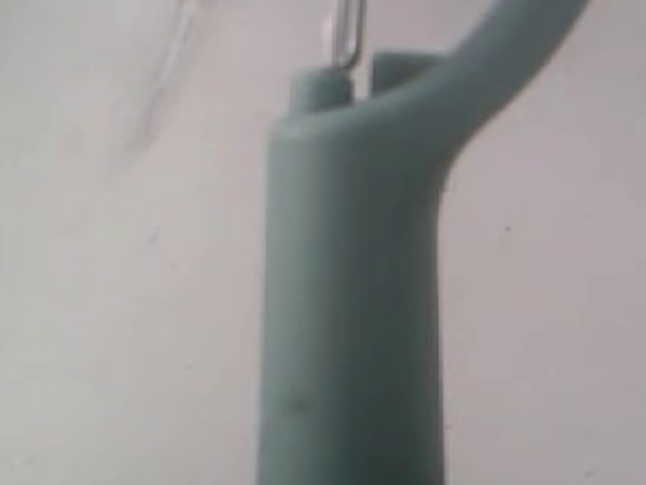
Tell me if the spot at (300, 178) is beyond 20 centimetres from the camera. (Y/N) N
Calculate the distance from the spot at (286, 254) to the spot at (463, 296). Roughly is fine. The estimated distance from the spot at (463, 296) to the spot at (286, 254) is 18 centimetres.
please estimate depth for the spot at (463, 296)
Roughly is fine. The spot at (463, 296) appears at a camera distance of 28 centimetres.
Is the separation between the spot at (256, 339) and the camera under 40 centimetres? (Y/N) Y
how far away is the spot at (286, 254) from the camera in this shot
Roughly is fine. Judging by eye, the spot at (286, 254) is 11 centimetres from the camera.
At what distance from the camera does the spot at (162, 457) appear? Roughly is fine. In this image, the depth of the spot at (162, 457) is roughly 30 centimetres.
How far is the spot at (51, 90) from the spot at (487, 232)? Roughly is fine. A straight line from the spot at (51, 90) to the spot at (487, 232) would be 13 centimetres long.
